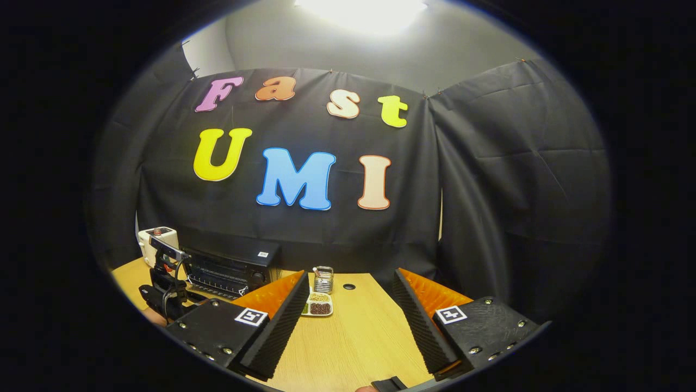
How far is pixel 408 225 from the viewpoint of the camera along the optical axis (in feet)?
2.644

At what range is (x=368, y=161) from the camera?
0.784 m

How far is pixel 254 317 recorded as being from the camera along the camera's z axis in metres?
0.061

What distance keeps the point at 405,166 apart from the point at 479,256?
0.610 meters

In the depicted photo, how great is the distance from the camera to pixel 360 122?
79.4 centimetres

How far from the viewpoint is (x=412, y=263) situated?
2.618ft

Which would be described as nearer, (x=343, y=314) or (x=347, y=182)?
(x=343, y=314)

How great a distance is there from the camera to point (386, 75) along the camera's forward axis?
907mm

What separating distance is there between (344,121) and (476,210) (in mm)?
786

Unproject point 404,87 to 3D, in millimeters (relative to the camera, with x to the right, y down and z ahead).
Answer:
(376, -867, 915)

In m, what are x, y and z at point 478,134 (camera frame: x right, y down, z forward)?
(0.642, -0.371, 0.631)

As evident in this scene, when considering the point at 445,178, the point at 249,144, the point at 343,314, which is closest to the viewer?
the point at 343,314

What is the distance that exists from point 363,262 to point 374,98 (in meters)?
0.997

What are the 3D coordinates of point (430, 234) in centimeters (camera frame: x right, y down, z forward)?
(41.8, 20.4, 81.1)

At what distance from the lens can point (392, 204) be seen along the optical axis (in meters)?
0.799

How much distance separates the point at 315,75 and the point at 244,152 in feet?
2.177

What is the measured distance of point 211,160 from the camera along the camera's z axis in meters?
0.610

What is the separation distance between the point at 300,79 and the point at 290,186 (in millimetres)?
722

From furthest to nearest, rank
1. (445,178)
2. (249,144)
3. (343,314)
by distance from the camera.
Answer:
(445,178) > (249,144) > (343,314)

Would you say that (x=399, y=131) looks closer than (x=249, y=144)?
No

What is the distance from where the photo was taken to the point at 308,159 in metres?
0.718

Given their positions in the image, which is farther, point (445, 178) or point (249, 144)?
point (445, 178)

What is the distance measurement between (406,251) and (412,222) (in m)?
0.167
